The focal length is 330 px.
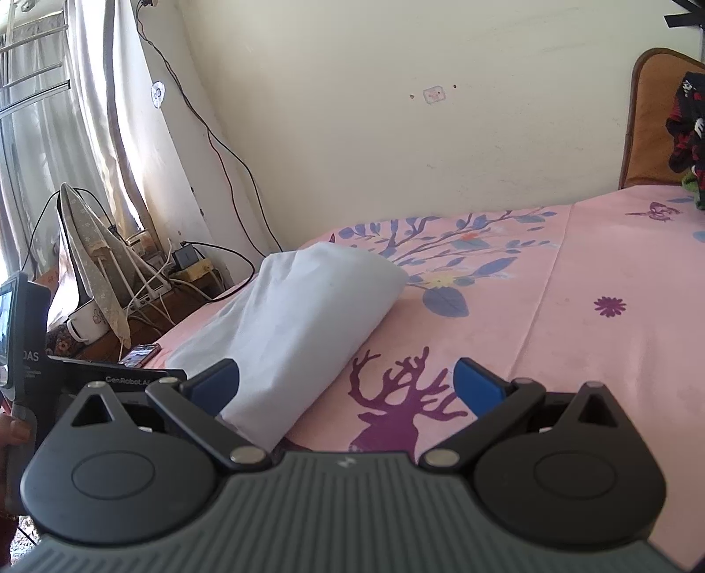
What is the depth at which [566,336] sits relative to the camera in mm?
158

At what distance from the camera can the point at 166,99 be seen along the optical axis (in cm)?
60.7

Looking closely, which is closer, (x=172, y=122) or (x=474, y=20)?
(x=474, y=20)

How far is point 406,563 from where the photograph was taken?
3.3 cm

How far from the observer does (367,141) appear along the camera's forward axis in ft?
1.53

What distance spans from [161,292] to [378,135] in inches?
21.72

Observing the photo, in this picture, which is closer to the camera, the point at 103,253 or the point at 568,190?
the point at 568,190

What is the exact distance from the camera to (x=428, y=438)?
0.465ft

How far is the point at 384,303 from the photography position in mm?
256

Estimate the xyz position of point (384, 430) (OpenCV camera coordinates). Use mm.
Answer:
(18, 73, 158)

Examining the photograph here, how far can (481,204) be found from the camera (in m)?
0.41

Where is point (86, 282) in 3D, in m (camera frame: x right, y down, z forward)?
(-0.571, -0.013, 0.547)

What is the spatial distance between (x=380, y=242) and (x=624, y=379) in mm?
398

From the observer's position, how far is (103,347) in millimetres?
530

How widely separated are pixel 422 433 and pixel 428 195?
0.38 m

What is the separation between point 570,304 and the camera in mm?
180

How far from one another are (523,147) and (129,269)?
791 mm

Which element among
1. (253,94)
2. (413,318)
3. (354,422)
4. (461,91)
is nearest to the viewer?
(354,422)

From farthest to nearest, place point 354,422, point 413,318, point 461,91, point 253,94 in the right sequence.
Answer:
point 253,94, point 461,91, point 413,318, point 354,422

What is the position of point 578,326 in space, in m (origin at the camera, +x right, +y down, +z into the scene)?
(0.135, 0.023, 0.159)

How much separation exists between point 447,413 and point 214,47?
0.80m

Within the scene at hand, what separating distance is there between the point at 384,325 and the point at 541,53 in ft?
1.16
